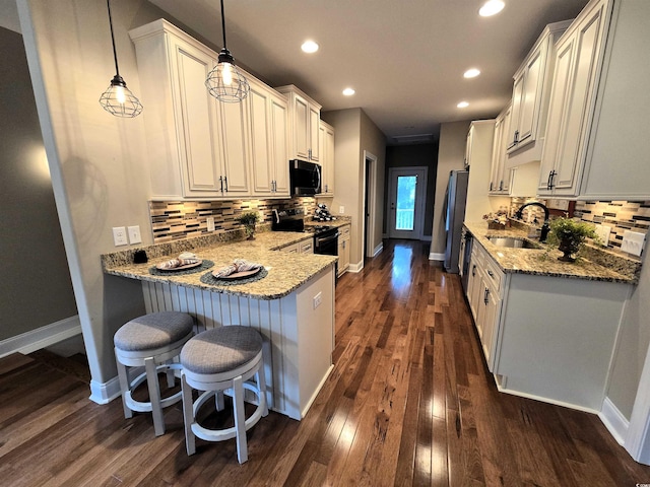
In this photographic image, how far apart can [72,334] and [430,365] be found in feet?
11.7

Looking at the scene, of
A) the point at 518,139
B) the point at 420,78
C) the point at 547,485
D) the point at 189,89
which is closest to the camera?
the point at 547,485

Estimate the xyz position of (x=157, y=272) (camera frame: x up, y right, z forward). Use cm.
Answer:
(-19, -107, 167)

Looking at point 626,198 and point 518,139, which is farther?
point 518,139

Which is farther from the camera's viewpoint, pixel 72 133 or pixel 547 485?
pixel 72 133

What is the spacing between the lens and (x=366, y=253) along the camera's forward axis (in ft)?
19.2

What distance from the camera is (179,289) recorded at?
1846 millimetres

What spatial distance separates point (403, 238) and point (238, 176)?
22.1ft

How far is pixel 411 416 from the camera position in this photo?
5.66 feet

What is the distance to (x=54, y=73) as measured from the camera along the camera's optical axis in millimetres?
1486

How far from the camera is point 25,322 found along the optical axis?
8.07 feet

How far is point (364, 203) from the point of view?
5.18 meters

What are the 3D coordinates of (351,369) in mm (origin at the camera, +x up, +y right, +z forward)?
(-1057, 225, 2178)

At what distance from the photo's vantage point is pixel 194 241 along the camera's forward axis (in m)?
2.40

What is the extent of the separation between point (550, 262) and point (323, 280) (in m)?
1.65

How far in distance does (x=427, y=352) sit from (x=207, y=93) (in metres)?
2.95

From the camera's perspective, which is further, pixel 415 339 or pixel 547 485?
pixel 415 339

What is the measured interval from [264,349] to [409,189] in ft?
24.3

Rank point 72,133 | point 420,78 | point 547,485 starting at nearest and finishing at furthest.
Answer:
point 547,485, point 72,133, point 420,78

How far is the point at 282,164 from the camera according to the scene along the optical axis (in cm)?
318

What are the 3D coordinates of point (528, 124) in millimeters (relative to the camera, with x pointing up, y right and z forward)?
(1041, 1776, 2273)

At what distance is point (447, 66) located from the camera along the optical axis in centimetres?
289

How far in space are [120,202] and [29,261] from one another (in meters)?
1.54
